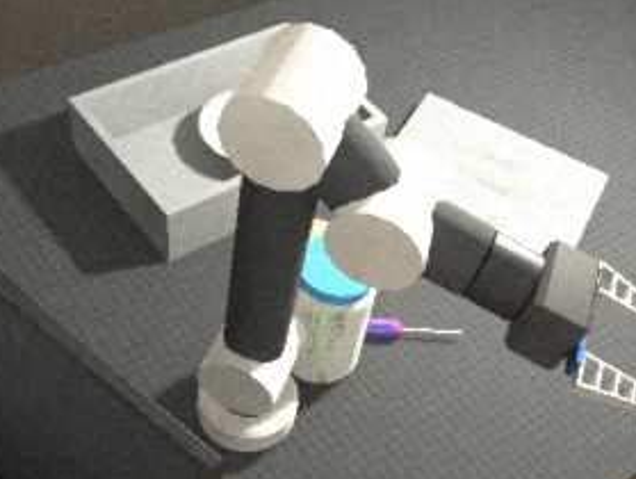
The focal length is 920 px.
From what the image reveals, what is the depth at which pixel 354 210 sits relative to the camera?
612mm

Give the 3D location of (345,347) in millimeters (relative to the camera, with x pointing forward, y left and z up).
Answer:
(896, -27, -106)

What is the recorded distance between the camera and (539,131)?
124.9cm

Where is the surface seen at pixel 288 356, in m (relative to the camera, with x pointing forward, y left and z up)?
(0.823, 0.026, -0.106)

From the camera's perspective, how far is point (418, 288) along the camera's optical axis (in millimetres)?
1043

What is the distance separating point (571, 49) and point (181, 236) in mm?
697

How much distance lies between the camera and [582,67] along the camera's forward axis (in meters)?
1.354

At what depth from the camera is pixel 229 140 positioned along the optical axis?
1.967 feet

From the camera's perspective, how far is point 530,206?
111.3 cm

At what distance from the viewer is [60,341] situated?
47.4 centimetres

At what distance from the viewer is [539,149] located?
1.182 meters

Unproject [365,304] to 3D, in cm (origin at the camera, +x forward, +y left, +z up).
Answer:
(85.6, -4.5, -6.1)

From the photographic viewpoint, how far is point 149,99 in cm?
112.6
